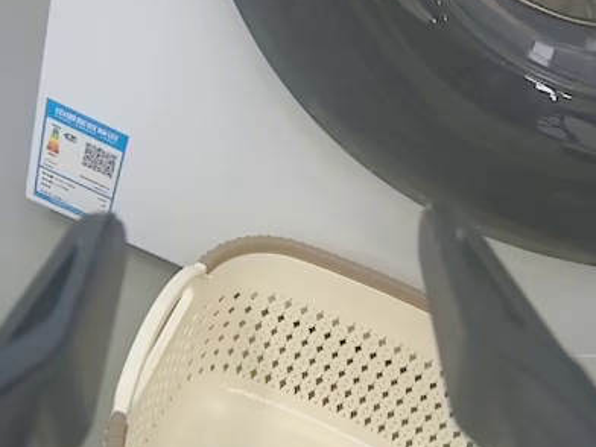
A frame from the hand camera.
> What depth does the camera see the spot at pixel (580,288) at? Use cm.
50.9 cm
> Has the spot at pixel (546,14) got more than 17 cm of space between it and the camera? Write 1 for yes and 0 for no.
1
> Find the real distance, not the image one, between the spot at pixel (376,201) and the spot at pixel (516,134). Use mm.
123 mm
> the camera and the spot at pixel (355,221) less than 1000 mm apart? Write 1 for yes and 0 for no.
1
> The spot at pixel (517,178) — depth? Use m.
0.413 m
